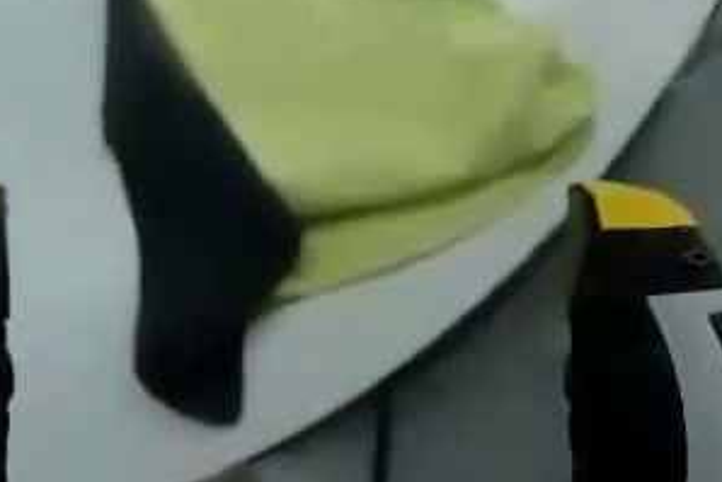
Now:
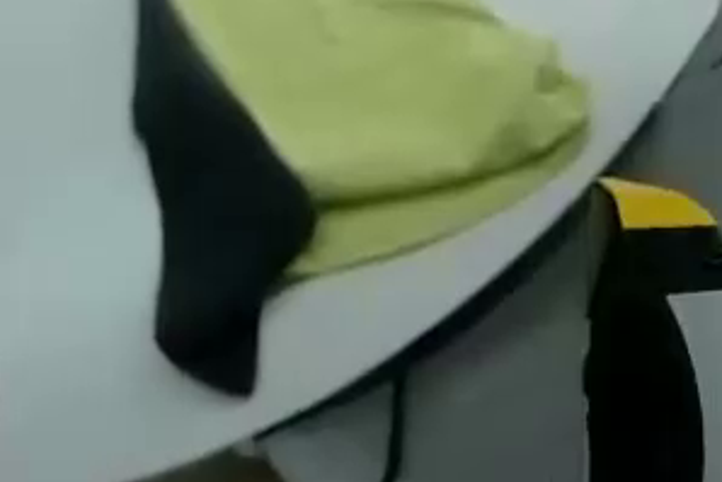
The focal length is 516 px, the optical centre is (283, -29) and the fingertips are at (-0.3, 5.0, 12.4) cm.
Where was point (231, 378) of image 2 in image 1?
[214, 407]
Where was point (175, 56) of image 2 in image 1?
[147, 54]
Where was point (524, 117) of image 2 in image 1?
[523, 114]
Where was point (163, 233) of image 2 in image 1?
[139, 253]
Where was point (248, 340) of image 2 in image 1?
[232, 366]
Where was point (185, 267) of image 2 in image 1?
[162, 291]
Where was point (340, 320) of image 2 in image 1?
[327, 344]
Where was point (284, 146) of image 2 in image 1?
[264, 154]
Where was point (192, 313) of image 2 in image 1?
[170, 343]
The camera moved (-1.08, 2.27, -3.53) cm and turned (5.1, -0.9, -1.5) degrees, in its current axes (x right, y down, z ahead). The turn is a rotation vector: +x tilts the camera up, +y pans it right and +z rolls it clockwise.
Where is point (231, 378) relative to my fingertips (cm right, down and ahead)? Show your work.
Match in image 1: (214, 407)
Lens distortion: too large to triangulate
Depth by eye: about 20.4 cm
Right of the camera: about -2.7 cm
Down from the camera: about 21.1 cm
Offset = (right, down, depth) - fingertips = (-2.7, 21.1, 20.4) - (-0.3, 5.0, 12.4) = (-2.4, 16.1, 8.0) cm
Would the fingertips close on that exact spot? no
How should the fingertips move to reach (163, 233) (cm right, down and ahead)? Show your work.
Match in image 1: (139, 253)
Lens distortion: too large to triangulate
Depth by eye: about 27.5 cm
Right of the camera: about -7.2 cm
Down from the camera: about 15.8 cm
Offset = (right, down, depth) - fingertips = (-7.2, 15.8, 27.5) - (-0.3, 5.0, 12.4) = (-6.9, 10.8, 15.1) cm
Would the fingertips close on that exact spot? no
